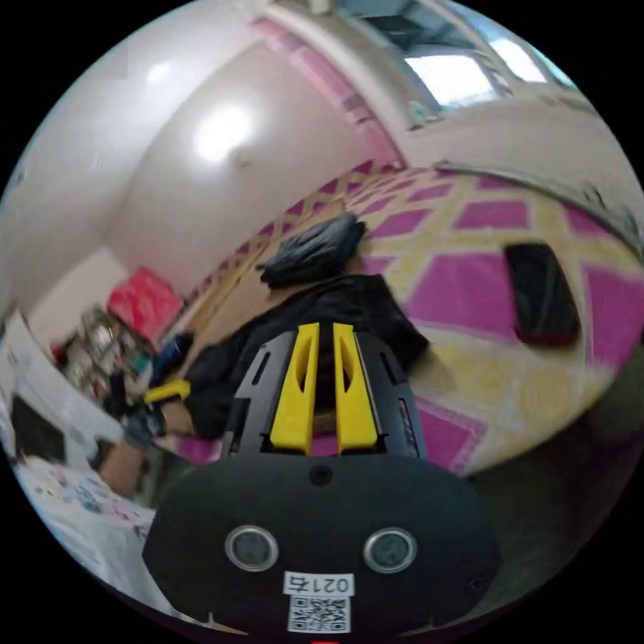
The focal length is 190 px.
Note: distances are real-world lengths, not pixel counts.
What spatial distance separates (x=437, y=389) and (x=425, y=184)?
94.7 centimetres

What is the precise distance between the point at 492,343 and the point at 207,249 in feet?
9.285

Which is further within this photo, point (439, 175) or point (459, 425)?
point (439, 175)

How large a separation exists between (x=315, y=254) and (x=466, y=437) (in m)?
0.501

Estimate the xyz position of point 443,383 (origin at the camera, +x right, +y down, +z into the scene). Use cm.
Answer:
(14.0, 7.1, 19.1)

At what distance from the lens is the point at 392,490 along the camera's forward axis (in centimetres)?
3.8

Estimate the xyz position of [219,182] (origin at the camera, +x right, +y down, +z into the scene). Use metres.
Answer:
(-1.127, -1.518, 1.624)

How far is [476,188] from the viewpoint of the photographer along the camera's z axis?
44.1 cm

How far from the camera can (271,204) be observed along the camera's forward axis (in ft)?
6.006

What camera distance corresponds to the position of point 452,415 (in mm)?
161

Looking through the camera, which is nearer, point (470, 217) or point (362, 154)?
point (470, 217)

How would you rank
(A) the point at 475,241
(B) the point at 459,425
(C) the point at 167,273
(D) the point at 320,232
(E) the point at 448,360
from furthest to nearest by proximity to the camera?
(C) the point at 167,273 > (D) the point at 320,232 > (A) the point at 475,241 > (E) the point at 448,360 > (B) the point at 459,425

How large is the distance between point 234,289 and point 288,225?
3.737 ft

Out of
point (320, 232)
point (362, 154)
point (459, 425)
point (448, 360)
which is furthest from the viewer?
point (362, 154)

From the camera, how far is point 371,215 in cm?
75.2

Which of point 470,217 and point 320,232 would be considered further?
point 320,232

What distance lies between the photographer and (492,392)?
148 millimetres

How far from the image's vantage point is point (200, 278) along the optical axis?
252.0 centimetres

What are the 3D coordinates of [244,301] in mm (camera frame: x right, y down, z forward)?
(-360, -96, 859)

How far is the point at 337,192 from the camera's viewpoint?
171.1 centimetres

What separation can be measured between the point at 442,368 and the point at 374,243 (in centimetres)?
44.1

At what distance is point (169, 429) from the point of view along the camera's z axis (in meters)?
0.476

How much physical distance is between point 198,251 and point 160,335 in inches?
54.29
